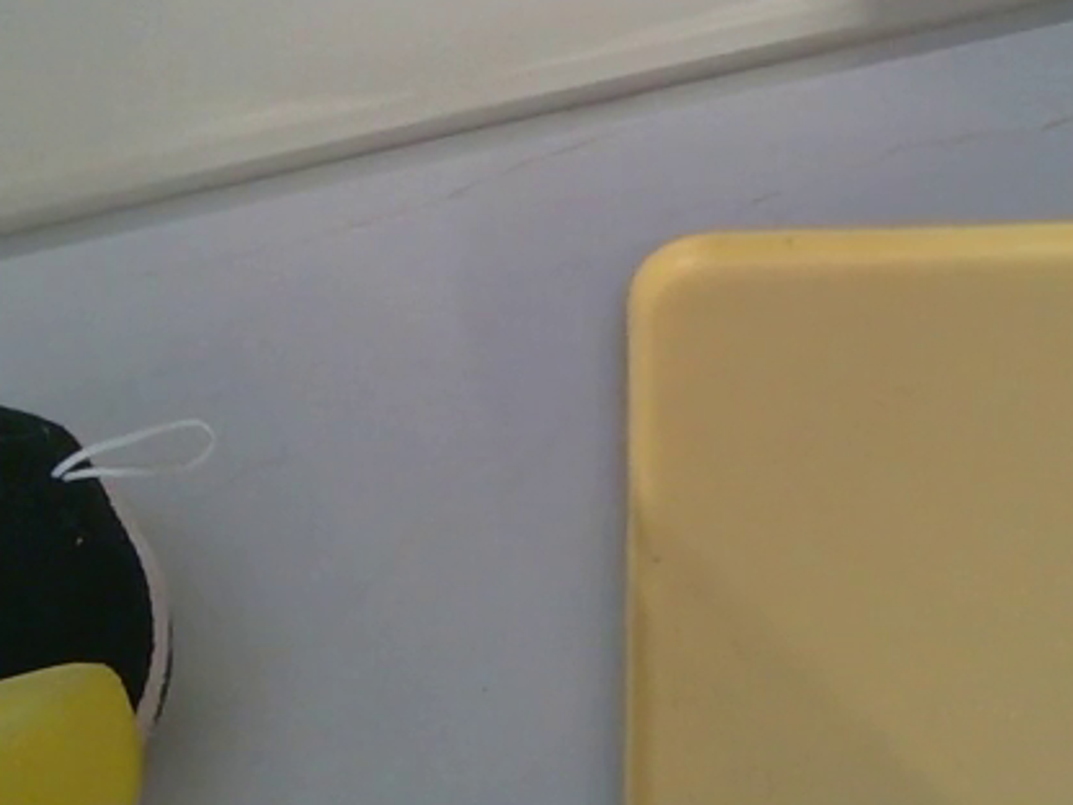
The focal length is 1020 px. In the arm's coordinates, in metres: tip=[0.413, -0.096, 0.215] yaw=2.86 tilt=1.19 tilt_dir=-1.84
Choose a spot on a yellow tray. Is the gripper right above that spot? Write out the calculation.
Yellow tray: at (963, 478)
Going straight down, the gripper lands: below the picture
Error right in the picture ≈ 0.100 m
Error up in the picture ≈ 0.152 m
Picture right, in the arm's axes = (cos(yaw), sin(yaw)) = (cos(2.86), sin(2.86)) = (-0.961, 0.278)
Picture up, in the arm's axes = (-sin(yaw), cos(yaw)) = (-0.278, -0.961)
Move = error right · picture right + error up · picture up = 0.100 · (-0.961, 0.278) + 0.152 · (-0.278, -0.961) = (-0.138, -0.118) m
Goal = tip + move = (0.413, -0.096) + (-0.138, -0.118) = (0.275, -0.214) m
Distance to move = √((-0.138)² + (-0.118)²) = 0.182 m
Lined up (within 0.02 m)? 0.182 ≥ 0.02, so no
